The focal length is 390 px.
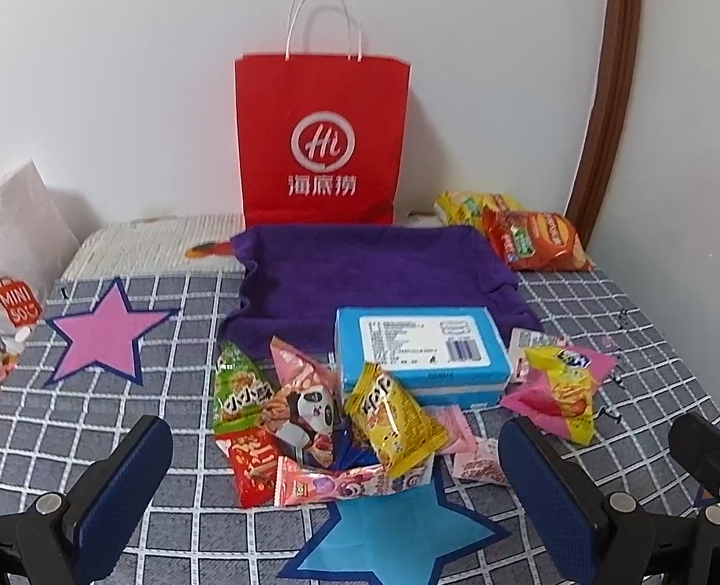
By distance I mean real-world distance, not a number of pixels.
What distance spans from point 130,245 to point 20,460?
385 mm

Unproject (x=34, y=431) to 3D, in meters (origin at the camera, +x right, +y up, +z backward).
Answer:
(-0.314, -0.133, -0.262)

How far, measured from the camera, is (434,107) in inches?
24.20

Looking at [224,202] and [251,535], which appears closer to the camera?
[251,535]

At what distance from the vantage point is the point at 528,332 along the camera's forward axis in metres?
0.42

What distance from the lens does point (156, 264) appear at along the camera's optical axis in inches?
19.89

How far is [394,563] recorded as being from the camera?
233mm

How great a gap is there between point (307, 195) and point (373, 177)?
0.10 meters

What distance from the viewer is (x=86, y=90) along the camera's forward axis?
45.2 cm

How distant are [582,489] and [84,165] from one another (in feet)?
2.43

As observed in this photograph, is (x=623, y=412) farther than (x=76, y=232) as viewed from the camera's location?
No

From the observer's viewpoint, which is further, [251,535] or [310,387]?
[310,387]

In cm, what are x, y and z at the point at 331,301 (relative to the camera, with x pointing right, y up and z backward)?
(-3.4, -1.1, -46.9)

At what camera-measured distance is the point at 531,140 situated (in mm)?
685

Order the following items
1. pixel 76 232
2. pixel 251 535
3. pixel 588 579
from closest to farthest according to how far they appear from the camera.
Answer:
pixel 588 579 < pixel 251 535 < pixel 76 232

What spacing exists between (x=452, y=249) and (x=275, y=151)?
11.34 inches

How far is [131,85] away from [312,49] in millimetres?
290

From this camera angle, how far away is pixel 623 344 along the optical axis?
0.46 meters

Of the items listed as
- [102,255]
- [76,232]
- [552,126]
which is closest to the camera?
[102,255]

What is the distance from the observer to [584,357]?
341mm

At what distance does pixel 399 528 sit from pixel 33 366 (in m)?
0.42

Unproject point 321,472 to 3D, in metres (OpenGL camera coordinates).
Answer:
(-0.028, -0.135, -0.272)

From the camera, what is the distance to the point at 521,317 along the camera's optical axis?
1.399 feet
